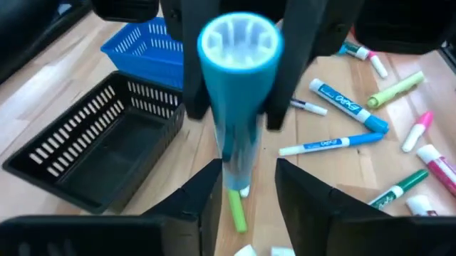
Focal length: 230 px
(1) Turn the image upside down: which of the green marker at pixel (402, 187) or the pink marker at pixel (425, 120) would now appear higher?
Solution: the green marker
(2) Which edge of the pink marker at pixel (425, 120), left or right as the camera sees it, should a person grab to hold it at the end farthest from the gripper?
Solution: right
(3) Someone directly in front of the camera, looking back at it, wants to face the green marker at pixel (402, 187). Should they turn right or left?
Solution: left
(4) If detections are sorted by top-left-origin y in ascending order, which comes first, the pink marker at pixel (425, 120) or the green marker at pixel (402, 187)?
Solution: the pink marker
(5) Would a small leftward step of the gripper, as seen by the wrist camera, shrink its side-to-side gap to the pink marker at pixel (425, 120)?
Solution: no
